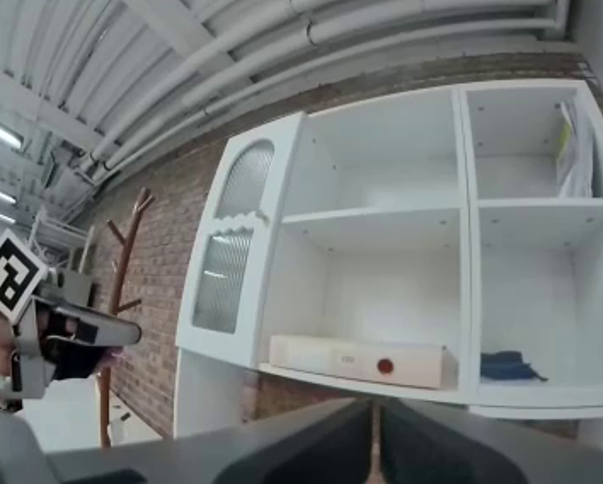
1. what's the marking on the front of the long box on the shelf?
it has a dark red round spot on it.
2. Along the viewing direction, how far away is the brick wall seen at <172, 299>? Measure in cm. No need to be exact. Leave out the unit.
132
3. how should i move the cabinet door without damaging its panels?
gently, by the knob
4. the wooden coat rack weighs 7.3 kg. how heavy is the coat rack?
the coat rack weighs 7.3 kg.
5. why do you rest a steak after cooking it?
so it keeps its juices
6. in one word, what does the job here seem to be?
organizing
